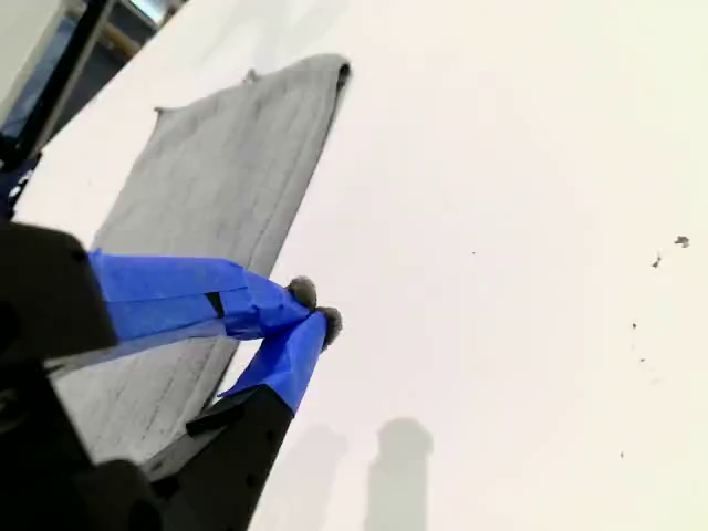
(1) Work out how far pixel (x=519, y=316) is from the camera's viewpoint. Roughly is fine. Tell me briefly.
Solution: Depth: 17 cm.
(2) I want the one farther from the camera, pixel (x=611, y=17) or pixel (x=637, y=177). Tell me briefly.
Solution: It would be pixel (x=611, y=17).
(3) I need the depth offset of pixel (x=331, y=254) relative to pixel (x=604, y=405), please. Roughly is fine. Tell me briefly.
Solution: Just about 10 cm.
(4) How far does pixel (x=545, y=195) lie from the point of view of this shot? Roughly is fine. Tell me briefly.
Solution: 18 cm or so.
(5) Does the gap between the lens and pixel (x=483, y=172) exceed 11 cm? True or false?
Solution: true
